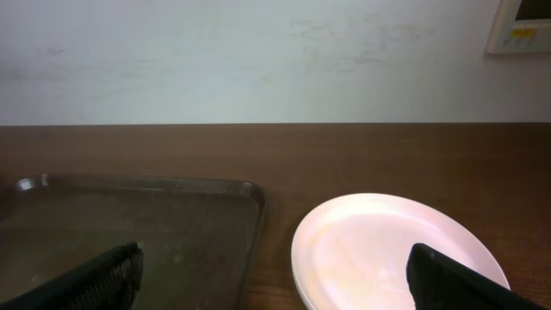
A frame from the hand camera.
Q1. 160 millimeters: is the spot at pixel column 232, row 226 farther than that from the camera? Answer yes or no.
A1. Yes.

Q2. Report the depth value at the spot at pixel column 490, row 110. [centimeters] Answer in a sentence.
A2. Seen from the camera, the spot at pixel column 490, row 110 lies at a depth of 57.8 centimeters.

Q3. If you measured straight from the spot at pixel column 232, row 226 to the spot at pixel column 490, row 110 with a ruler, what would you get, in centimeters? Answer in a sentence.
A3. The actual distance between the spot at pixel column 232, row 226 and the spot at pixel column 490, row 110 is close to 58.5 centimeters.

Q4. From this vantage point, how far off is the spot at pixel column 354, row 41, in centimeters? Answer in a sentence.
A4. The spot at pixel column 354, row 41 has a depth from the camera of 54.0 centimeters.

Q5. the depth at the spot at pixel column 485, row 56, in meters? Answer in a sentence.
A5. From the lens, the spot at pixel column 485, row 56 is about 0.529 meters away.

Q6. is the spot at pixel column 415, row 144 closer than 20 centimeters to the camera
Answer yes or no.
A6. No.

